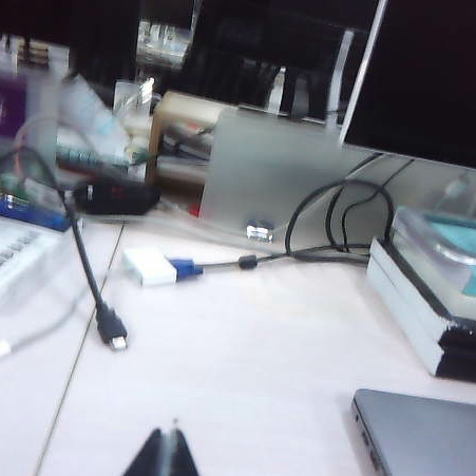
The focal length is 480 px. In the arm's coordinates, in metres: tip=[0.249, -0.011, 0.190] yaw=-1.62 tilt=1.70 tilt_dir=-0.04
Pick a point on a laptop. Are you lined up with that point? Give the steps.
Laptop: at (458, 442)
Where the gripper would land, going straight down: below the image
Gap right in the image ≈ 0.215 m
Gap up in the image ≈ 0.203 m
Image right, in the arm's axes = (cos(yaw), sin(yaw)) = (cos(-1.62), sin(-1.62)) = (-0.049, -0.999)
Image up, in the arm's axes = (-sin(yaw), cos(yaw)) = (0.999, -0.049)
Move = gap right × image right + gap up × image up = 0.215 × (-0.049, -0.999) + 0.203 × (0.999, -0.049) = (0.192, -0.225) m
New position = tip + move = (0.249, -0.011) + (0.192, -0.225) = (0.441, -0.236) m
Length of the move = √(0.192² + (-0.225)²) = 0.296 m
Lined up (within 0.02 m)? 0.296 ≥ 0.02, so no
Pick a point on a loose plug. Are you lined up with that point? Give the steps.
Loose plug: at (112, 337)
Where the gripper would land, going straight down: below the image
Gap right in the image ≈ -0.051 m
Gap up in the image ≈ 0.263 m
Image right, in the arm's axes = (cos(yaw), sin(yaw)) = (cos(-1.62), sin(-1.62)) = (-0.049, -0.999)
Image up, in the arm's axes = (-sin(yaw), cos(yaw)) = (0.999, -0.049)
Move = gap right × image right + gap up × image up = -0.051 × (-0.049, -0.999) + 0.263 × (0.999, -0.049) = (0.265, 0.038) m
New position = tip + move = (0.249, -0.011) + (0.265, 0.038) = (0.514, 0.027) m
Length of the move = √(0.265² + 0.038²) = 0.268 m
Lined up (within 0.02 m)? 0.268 ≥ 0.02, so no
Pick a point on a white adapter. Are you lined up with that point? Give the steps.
White adapter: at (151, 266)
Where the gripper would land, going straight down: below the image
Gap right in the image ≈ -0.036 m
Gap up in the image ≈ 0.389 m
Image right, in the arm's axes = (cos(yaw), sin(yaw)) = (cos(-1.62), sin(-1.62)) = (-0.049, -0.999)
Image up, in the arm's axes = (-sin(yaw), cos(yaw)) = (0.999, -0.049)
Move = gap right × image right + gap up × image up = -0.036 × (-0.049, -0.999) + 0.389 × (0.999, -0.049) = (0.390, 0.017) m
New position = tip + move = (0.249, -0.011) + (0.390, 0.017) = (0.639, 0.006) m
Length of the move = √(0.390² + 0.017²) = 0.390 m
Lined up (within 0.02 m)? 0.390 ≥ 0.02, so no
